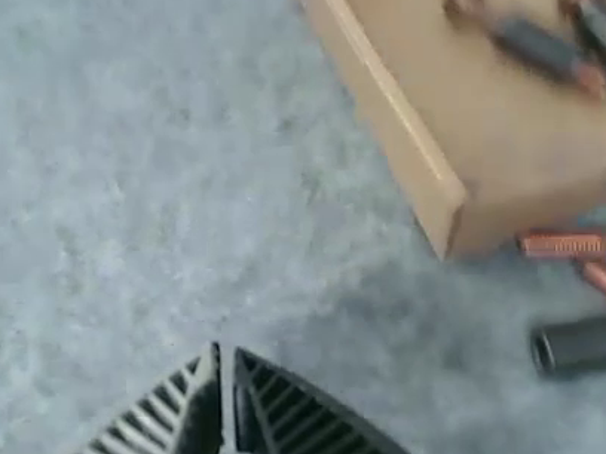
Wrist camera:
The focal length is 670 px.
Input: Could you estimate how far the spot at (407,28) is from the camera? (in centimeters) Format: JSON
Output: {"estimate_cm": 25.4}
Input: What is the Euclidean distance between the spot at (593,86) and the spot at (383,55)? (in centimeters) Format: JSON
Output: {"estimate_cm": 7.3}
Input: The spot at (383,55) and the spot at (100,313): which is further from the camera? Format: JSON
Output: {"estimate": "spot at (383,55)"}
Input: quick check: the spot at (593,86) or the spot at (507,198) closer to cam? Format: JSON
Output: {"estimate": "spot at (507,198)"}
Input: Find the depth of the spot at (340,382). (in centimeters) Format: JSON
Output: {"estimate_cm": 20.0}
